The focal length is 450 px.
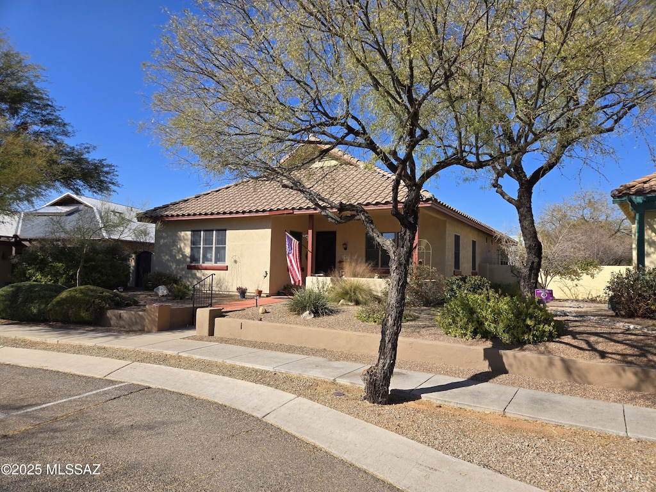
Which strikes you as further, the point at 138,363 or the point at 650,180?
the point at 650,180

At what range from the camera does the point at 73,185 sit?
19484mm

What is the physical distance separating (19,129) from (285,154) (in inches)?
555

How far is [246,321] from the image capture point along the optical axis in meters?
10.5

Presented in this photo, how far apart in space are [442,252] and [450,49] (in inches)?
401

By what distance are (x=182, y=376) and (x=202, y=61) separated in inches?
208

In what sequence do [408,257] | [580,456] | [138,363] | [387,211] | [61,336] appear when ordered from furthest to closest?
[387,211] → [61,336] → [138,363] → [408,257] → [580,456]

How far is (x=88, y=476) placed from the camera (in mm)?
3859

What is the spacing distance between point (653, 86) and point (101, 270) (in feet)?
54.5

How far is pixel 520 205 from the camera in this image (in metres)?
9.46

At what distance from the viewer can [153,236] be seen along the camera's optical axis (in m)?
27.2

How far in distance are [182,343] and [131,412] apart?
4.51 m

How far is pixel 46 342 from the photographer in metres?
10.0

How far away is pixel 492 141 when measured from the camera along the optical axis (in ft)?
27.2

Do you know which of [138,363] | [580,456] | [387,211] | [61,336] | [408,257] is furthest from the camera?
[387,211]

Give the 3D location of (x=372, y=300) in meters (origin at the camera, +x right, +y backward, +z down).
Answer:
(1.14, -11.66, 1.41)

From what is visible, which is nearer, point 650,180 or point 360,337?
point 360,337

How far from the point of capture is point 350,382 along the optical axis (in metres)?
6.90

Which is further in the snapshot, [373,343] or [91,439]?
[373,343]

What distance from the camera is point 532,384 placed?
682 centimetres

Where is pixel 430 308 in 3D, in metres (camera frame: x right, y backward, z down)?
(2.61, -11.54, 1.59)

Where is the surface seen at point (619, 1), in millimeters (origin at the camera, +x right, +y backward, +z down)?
(4771, -7441, -4005)

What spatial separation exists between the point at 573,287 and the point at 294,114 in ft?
56.7
